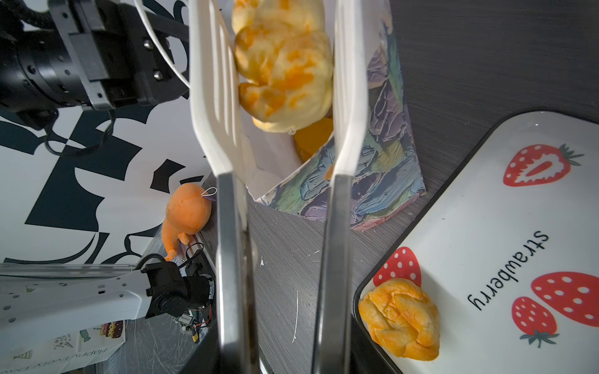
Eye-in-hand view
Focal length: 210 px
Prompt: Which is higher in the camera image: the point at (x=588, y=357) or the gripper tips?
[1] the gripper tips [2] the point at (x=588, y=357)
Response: [1]

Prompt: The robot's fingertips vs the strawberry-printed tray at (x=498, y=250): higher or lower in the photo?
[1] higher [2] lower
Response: [2]

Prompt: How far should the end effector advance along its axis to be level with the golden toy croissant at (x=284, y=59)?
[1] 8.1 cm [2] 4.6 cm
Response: [2]

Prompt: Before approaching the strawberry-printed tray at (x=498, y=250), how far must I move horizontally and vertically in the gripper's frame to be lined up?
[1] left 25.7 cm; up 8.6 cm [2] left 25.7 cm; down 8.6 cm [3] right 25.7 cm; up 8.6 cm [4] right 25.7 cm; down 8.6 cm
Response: [4]

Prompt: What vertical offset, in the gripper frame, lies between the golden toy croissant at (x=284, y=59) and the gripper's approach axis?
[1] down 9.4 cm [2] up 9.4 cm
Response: [2]

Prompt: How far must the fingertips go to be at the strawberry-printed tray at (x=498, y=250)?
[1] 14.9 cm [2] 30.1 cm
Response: [2]

